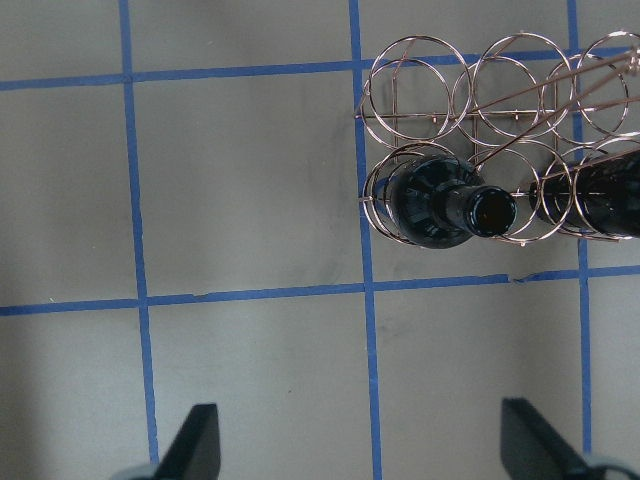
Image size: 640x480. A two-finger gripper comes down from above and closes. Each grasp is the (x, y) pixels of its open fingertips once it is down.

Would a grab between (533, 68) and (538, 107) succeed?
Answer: Yes

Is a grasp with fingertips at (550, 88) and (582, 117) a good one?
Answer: No

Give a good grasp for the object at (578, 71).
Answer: [[571, 57], [605, 83]]

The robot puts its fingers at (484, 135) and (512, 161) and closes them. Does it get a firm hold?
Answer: Yes

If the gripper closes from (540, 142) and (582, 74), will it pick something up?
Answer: No

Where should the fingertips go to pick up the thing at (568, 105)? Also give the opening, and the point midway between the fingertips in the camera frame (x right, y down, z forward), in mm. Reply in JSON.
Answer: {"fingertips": [[518, 121], [531, 141]], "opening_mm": 26, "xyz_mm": [211, -112, 490]}

